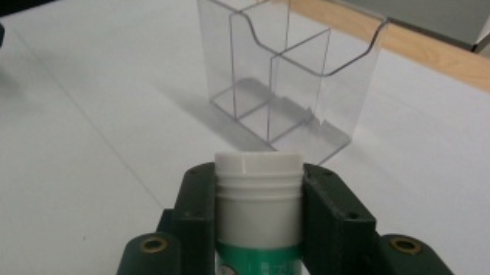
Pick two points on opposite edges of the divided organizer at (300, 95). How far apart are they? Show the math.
Physical size ≈ 13.7 cm
Edges: (202, 46), (366, 92)
Size in the image = √((366 − 202)² + (92 − 46)²) = 170 px
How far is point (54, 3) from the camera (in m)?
0.495
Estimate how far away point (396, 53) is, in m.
0.405
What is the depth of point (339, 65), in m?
0.243
